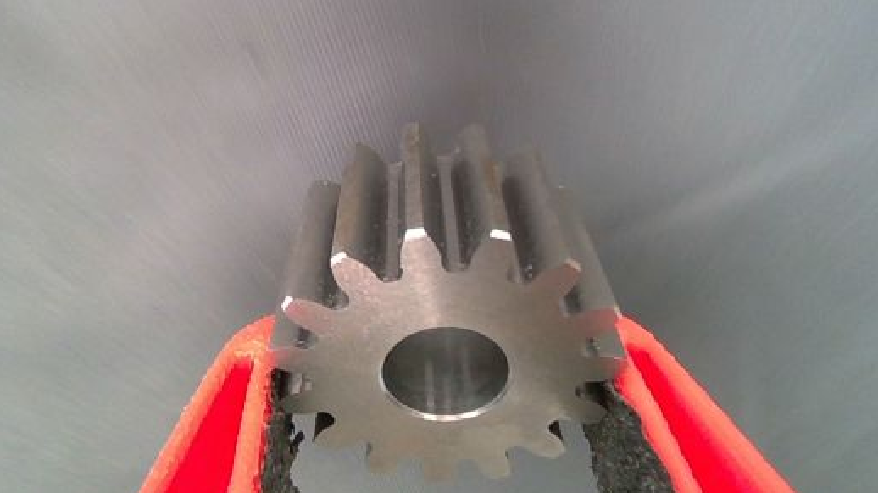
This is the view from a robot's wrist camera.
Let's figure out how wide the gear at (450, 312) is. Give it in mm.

I'd say 37 millimeters.

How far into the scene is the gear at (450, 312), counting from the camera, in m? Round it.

Roughly 0.07 meters.

